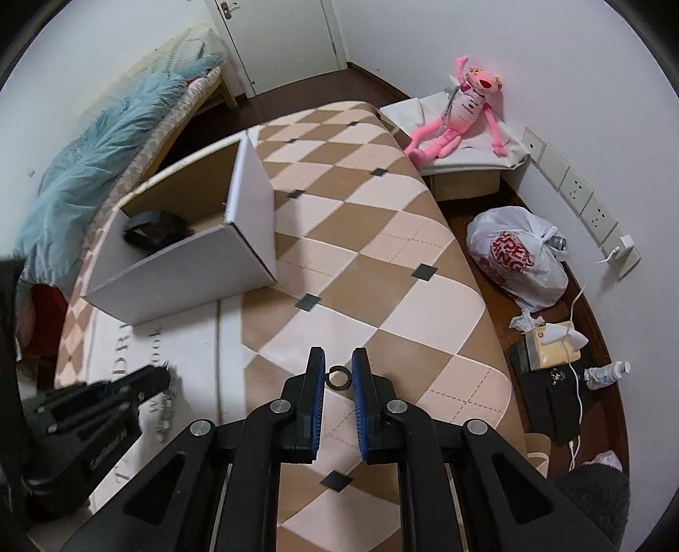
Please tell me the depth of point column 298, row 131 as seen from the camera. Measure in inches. I'd estimate 12.5 in.
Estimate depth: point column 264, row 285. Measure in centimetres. Approximately 19.6 cm.
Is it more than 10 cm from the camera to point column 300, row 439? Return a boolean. False
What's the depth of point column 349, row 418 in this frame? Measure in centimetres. It's 14.1 cm away.
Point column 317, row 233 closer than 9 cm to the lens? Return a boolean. False
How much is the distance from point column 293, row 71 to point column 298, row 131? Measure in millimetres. That's roughly 2203 mm.
